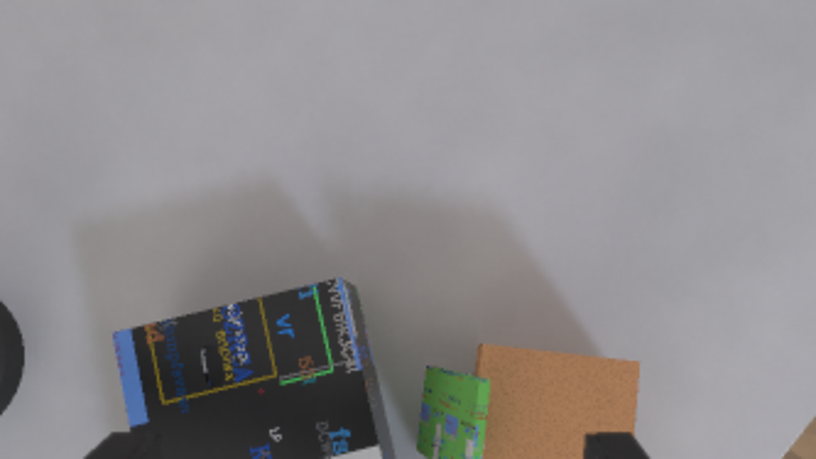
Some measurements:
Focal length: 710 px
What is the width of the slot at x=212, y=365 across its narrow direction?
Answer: 0.4 in
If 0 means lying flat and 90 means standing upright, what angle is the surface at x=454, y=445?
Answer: 74°
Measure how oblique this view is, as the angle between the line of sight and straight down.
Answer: 10°
